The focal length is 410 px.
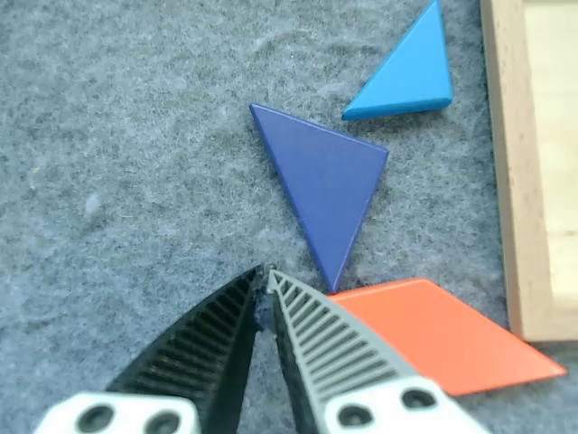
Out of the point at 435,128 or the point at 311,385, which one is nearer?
the point at 311,385

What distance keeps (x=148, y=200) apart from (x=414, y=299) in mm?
93

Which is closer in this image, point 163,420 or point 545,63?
point 163,420

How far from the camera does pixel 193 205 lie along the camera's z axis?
139 millimetres

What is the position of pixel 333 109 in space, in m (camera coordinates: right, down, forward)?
(0.015, -0.036, 0.137)

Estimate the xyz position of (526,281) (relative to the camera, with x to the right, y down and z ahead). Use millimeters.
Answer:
(69, 19, 120)

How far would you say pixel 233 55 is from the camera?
141 mm

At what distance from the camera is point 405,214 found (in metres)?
0.133

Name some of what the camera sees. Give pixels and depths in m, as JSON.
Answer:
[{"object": "dark blue triangle", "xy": [330, 190], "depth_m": 0.126}]

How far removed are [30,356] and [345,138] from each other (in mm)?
129

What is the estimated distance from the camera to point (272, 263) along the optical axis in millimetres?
136

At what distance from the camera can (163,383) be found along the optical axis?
0.269 ft

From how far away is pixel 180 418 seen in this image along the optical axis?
0.070m

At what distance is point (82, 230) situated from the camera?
0.465 ft

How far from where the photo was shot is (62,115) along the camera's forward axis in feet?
0.477

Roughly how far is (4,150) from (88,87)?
0.038 m

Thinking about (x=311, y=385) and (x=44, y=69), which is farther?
(x=44, y=69)
